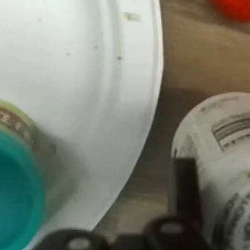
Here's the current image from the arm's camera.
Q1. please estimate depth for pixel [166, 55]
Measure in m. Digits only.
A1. 0.246

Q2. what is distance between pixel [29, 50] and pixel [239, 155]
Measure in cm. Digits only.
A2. 10.8

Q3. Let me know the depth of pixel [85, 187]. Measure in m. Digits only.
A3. 0.250

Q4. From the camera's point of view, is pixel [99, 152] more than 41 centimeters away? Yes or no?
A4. no

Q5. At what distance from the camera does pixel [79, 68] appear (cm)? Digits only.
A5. 24.3

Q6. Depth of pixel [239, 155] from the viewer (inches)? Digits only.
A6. 6.5

